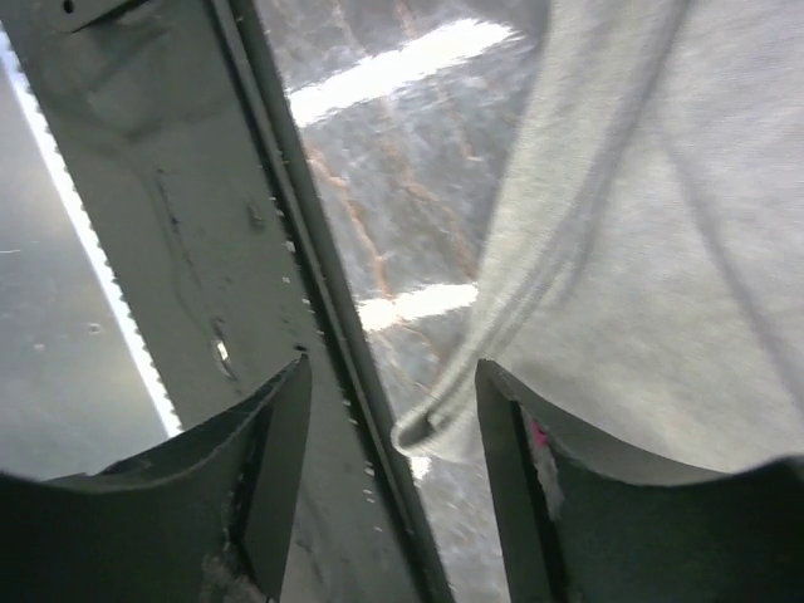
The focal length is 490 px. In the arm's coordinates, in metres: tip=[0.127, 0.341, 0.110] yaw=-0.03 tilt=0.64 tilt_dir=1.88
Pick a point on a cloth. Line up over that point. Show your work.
Cloth: pixel (641, 283)
Where the gripper would land: (441, 295)
Error right in the image ≈ 0.089 m
Error up in the image ≈ 0.011 m
Image right, in the arm's axes = (cos(yaw), sin(yaw)) = (cos(-0.03), sin(-0.03)) = (1.000, -0.030)
Image up, in the arm's axes = (-sin(yaw), cos(yaw)) = (0.030, 1.000)
Move = error right · image right + error up · image up = 0.089 · (1.000, -0.030) + 0.011 · (0.030, 1.000) = (0.089, 0.008) m
Target = tip + move = (0.127, 0.341) + (0.089, 0.008) = (0.216, 0.349) m
Length of the move = √(0.089² + 0.008²) = 0.089 m
Lined up before moving (within 0.02 m)? 0.089 ≥ 0.02, so no
